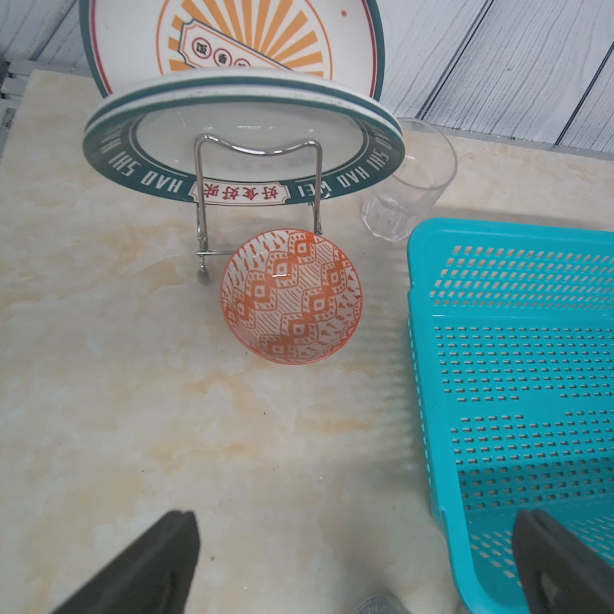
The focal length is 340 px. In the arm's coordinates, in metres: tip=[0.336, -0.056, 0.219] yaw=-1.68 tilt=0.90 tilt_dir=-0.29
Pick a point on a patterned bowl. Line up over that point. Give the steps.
Patterned bowl: at (290, 284)
Going straight down, the gripper lands at: (289, 497)
Gap right in the picture ~ -0.011 m
Gap up in the picture ~ 0.172 m
Picture right, in the arm's axes = (cos(yaw), sin(yaw)) = (cos(-1.68), sin(-1.68)) = (-0.109, -0.994)
Picture up, in the arm's axes = (-sin(yaw), cos(yaw)) = (0.994, -0.109)
Move = gap right * picture right + gap up * picture up = -0.011 * (-0.109, -0.994) + 0.172 * (0.994, -0.109) = (0.172, -0.008) m
Target = tip + move = (0.336, -0.056) + (0.172, -0.008) = (0.508, -0.064) m
Length of the move = sqrt(0.172**2 + (-0.008)**2) = 0.172 m
Lined up before the move (within 0.02 m)? 0.172 >= 0.02, so no
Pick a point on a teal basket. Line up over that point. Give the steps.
Teal basket: at (611, 406)
Going straight down, the gripper lands at: (289, 497)
Gap right in the picture ~ 0.342 m
Gap up in the picture ~ 0.082 m
Picture right, in the arm's axes = (cos(yaw), sin(yaw)) = (cos(-1.68), sin(-1.68)) = (-0.109, -0.994)
Picture up, in the arm's axes = (-sin(yaw), cos(yaw)) = (0.994, -0.109)
Move = gap right * picture right + gap up * picture up = 0.342 * (-0.109, -0.994) + 0.082 * (0.994, -0.109) = (0.044, -0.349) m
Target = tip + move = (0.336, -0.056) + (0.044, -0.349) = (0.380, -0.405) m
Length of the move = sqrt(0.044**2 + (-0.349)**2) = 0.352 m
Lined up before the move (within 0.02 m)? 0.352 >= 0.02, so no
